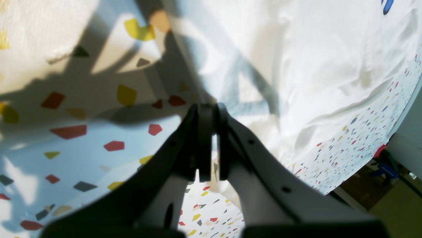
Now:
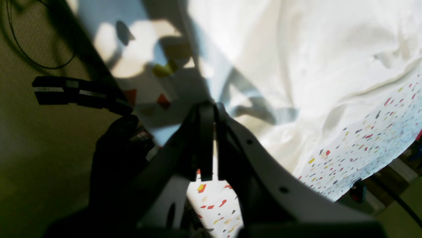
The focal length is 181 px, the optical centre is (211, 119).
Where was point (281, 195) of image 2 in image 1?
on the gripper
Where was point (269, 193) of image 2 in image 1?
on the gripper
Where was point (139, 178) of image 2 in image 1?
on the gripper
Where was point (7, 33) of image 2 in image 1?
out of view
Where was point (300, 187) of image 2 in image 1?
on the gripper
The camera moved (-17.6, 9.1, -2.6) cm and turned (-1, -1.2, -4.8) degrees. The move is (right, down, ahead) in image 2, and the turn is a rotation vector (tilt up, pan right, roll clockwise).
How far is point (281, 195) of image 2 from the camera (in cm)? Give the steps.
In image 1: it moves with the camera, so can't triangulate
Depth ≈ 5.5 cm
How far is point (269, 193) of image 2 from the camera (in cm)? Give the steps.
In image 1: it moves with the camera, so can't triangulate
Depth ≈ 5.6 cm
